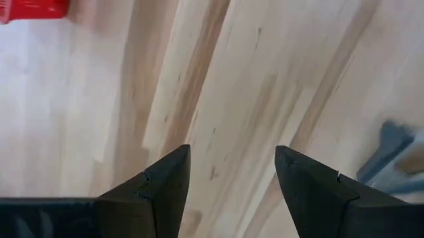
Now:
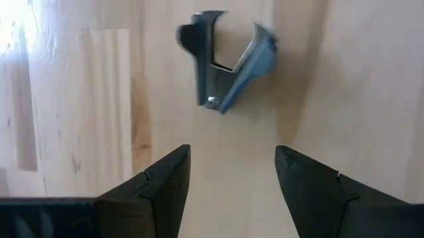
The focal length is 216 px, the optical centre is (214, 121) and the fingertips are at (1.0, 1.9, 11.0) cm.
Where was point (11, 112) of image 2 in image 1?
[172, 111]
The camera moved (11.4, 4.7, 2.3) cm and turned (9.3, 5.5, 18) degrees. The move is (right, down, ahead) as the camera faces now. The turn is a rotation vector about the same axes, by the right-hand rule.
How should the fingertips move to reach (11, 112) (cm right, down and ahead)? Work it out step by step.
Match in image 1: (172, 111)
Lens distortion: small
Without the rotation = (172, 111) rotated by (-9.3, -5.5, -18) degrees = (154, 163)
Shift in x = 154 - 11 = 143 px
Pixels from centre = 154 - 214 = -60 px
Depth = (focal length * move right - pixels from centre * move ahead) / shift = (216 * 11.4 - (-60) * 2.3) / 143 = (2462.4 - (-138)) / 143 = 2600.4 / 143 = 18.2 cm
Right of the camera ~ -17.3 cm
Down from the camera ~ -0.8 cm
From the fingertips = (right, down, depth) - fingertips = (-17.3, -0.8, 18.2) - (1.0, 1.9, 11.0) = (-18.3, -2.7, 7.2) cm
Is that point where the fingertips would close? no
